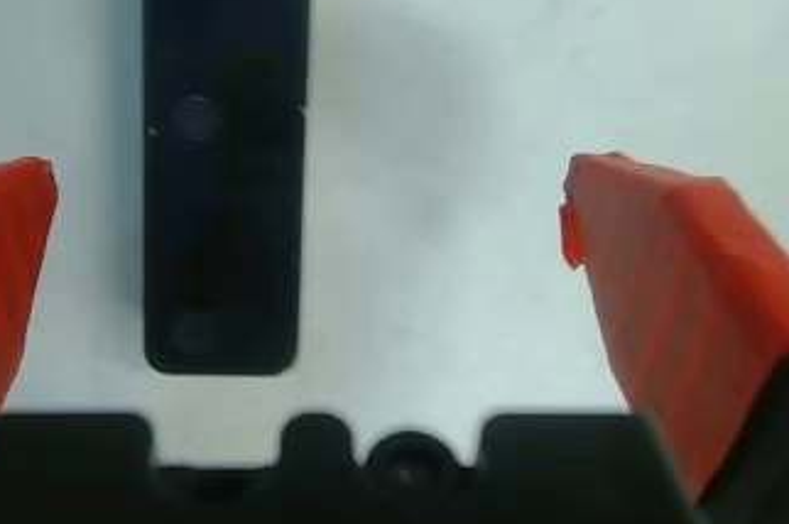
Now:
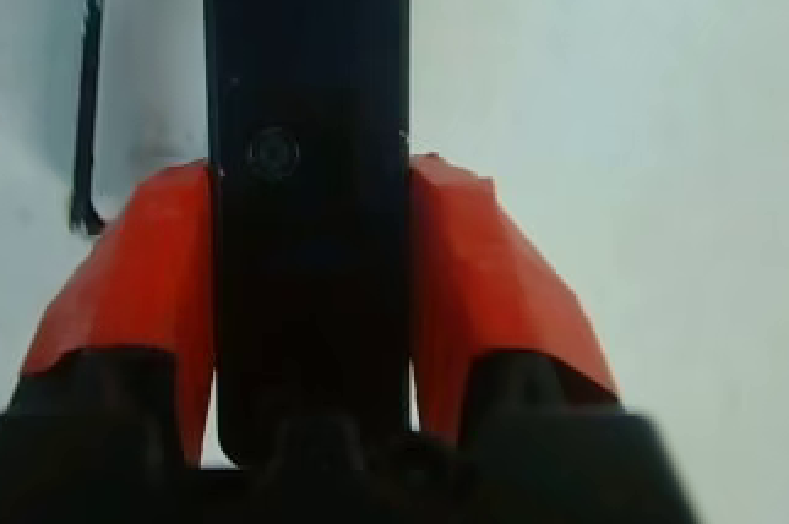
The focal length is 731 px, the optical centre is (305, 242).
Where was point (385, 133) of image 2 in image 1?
moved
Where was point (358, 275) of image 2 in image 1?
moved
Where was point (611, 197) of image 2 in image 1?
out of view
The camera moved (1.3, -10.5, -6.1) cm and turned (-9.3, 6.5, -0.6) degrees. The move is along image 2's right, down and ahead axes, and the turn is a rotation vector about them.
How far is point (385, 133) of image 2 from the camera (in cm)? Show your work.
Same point in image 1: it moved, so can't triangulate
Depth ≈ 10.9 cm
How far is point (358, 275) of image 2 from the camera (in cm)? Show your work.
Same point in image 1: it moved, so can't triangulate
Depth ≈ 11.3 cm
